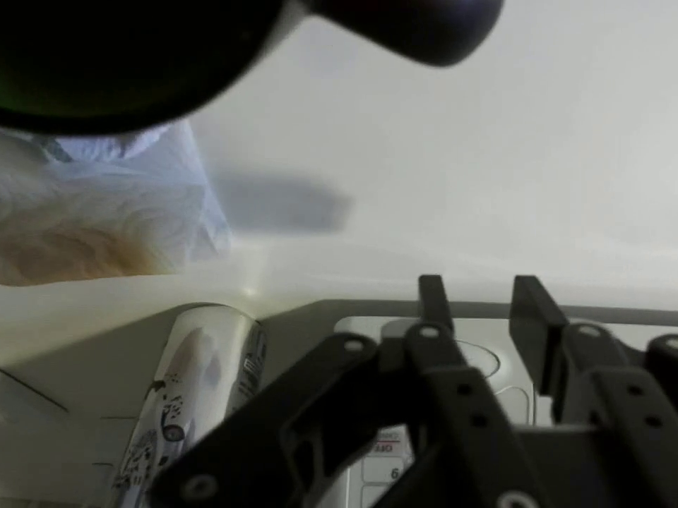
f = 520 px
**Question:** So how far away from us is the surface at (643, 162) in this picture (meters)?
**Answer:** Looks like 0.214 m.

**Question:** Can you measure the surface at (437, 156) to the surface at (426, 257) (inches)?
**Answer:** Somewhere around 2.5 in.

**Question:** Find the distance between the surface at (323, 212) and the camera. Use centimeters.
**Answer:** Maybe 24.8 cm.

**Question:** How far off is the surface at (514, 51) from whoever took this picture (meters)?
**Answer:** It's 0.185 m away.

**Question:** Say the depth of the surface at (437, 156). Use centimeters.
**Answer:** It's roughly 22.1 cm from the lens.

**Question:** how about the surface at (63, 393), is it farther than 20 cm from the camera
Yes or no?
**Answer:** Yes

